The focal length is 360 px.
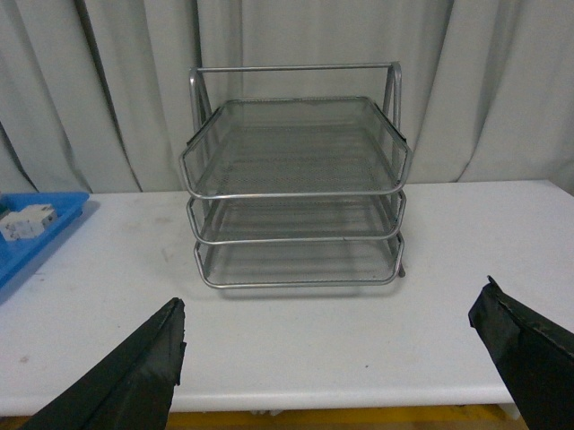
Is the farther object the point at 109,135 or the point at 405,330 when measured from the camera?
the point at 109,135

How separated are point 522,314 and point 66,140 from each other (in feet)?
2.68

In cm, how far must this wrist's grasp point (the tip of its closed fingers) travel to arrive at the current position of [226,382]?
32.4

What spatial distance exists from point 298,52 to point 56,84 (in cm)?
43.1

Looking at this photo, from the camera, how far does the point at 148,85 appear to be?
0.64 metres

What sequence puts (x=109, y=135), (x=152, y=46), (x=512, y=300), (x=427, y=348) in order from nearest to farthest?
1. (x=512, y=300)
2. (x=427, y=348)
3. (x=152, y=46)
4. (x=109, y=135)

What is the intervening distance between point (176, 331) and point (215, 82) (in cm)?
61.7

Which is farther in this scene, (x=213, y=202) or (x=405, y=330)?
(x=213, y=202)

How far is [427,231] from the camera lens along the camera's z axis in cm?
60.8

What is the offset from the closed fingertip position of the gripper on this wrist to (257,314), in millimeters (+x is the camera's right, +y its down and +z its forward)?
(-46, 101, 360)

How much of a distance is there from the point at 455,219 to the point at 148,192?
24.29 inches

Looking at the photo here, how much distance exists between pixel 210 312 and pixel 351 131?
428 mm

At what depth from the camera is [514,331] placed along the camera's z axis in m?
0.09

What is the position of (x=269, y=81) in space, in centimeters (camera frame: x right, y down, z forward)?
(-3.2, -24.7, 64.0)

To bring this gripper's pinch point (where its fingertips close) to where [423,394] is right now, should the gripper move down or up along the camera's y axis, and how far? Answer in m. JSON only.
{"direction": "down", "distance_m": 0.156}

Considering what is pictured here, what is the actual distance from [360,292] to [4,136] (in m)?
0.74

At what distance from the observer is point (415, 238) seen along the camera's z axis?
1.945 feet

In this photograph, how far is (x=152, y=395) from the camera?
8.1 centimetres

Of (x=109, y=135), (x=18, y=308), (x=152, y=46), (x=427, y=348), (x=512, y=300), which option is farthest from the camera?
(x=109, y=135)

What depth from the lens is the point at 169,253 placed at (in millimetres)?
582

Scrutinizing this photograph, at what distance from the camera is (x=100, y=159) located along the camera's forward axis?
0.72 m

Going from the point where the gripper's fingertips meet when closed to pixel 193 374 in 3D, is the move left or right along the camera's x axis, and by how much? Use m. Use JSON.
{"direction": "left", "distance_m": 0.111}

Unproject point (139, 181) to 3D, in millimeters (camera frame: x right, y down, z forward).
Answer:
(-312, -80, 752)

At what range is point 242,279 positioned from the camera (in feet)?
1.71

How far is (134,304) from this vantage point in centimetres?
48.5

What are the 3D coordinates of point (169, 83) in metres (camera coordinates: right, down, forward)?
(-0.205, -0.237, 0.620)

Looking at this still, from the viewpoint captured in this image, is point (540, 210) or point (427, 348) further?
point (540, 210)
